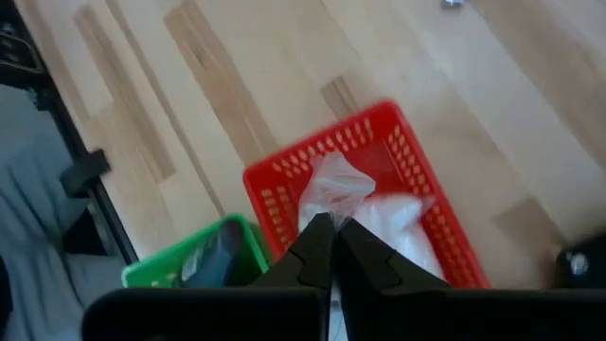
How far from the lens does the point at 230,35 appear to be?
0.921ft

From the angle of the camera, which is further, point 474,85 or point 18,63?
point 18,63

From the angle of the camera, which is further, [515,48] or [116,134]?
[116,134]

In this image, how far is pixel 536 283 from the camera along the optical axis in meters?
0.215

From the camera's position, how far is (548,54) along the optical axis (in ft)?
0.716

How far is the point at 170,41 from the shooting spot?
0.296m

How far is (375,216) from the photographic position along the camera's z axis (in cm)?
19.0

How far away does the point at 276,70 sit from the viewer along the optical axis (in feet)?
0.880

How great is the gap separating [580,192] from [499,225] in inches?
2.22

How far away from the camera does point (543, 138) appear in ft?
0.713

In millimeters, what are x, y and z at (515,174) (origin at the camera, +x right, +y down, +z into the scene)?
(153, 3, 221)

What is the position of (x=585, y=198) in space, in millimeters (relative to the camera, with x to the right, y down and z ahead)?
(194, 19, 210)

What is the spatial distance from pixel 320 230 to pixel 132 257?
27.8 centimetres

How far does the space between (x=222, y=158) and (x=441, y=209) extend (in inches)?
7.32

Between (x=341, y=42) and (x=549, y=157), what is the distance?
0.178m

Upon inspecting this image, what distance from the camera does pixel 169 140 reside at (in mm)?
292

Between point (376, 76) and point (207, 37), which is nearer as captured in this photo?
point (376, 76)

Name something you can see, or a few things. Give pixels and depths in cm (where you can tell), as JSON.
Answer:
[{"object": "white crinkly sachet", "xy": [333, 189]}, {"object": "red tray", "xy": [398, 142], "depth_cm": 21.2}]
